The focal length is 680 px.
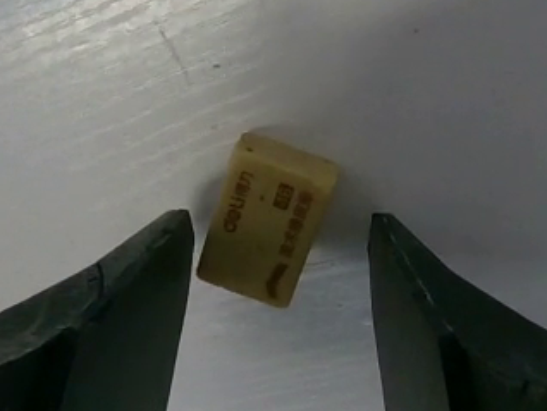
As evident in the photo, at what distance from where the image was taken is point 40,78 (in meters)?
0.149

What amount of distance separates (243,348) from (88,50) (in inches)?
3.11

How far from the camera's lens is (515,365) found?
0.231ft

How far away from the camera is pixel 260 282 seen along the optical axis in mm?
147

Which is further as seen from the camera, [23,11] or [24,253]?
[24,253]

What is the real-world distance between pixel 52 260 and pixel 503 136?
0.109 metres

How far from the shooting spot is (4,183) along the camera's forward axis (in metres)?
0.162

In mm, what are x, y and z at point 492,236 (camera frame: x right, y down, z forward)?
(47, 7, 144)

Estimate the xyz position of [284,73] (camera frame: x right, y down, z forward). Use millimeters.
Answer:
(2, -27, 138)

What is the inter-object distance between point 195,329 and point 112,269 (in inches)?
2.47

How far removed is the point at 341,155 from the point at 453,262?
3.5 cm

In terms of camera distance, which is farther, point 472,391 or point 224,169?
point 224,169

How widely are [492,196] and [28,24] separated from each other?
0.347 ft

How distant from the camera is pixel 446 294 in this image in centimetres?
9.8

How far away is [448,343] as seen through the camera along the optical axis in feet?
0.261

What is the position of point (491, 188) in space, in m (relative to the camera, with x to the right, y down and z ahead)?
(0.046, -0.004, 0.140)

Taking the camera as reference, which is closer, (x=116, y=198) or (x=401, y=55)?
(x=401, y=55)

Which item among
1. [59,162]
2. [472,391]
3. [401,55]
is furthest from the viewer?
[59,162]

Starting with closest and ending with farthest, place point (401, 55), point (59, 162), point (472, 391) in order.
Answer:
point (472, 391)
point (401, 55)
point (59, 162)

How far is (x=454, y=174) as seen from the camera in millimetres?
140

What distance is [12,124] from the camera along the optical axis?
155mm

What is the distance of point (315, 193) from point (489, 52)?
44 mm

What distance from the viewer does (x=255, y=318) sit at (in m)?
0.165
